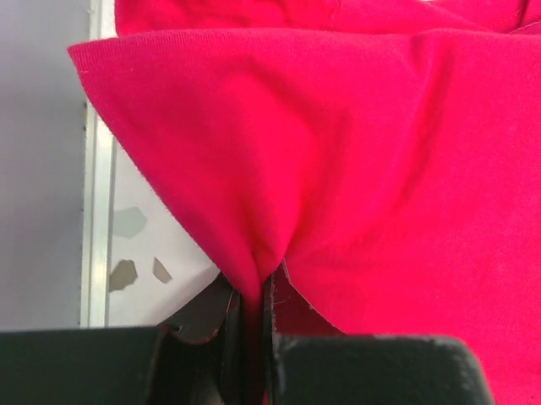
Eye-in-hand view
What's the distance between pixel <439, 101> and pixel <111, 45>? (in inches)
They're about 5 inches apart.
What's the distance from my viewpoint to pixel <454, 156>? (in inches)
6 inches, roughly.
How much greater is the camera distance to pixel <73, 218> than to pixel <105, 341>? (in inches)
4 inches more distance.
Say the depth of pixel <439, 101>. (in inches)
I'd say 5 inches.
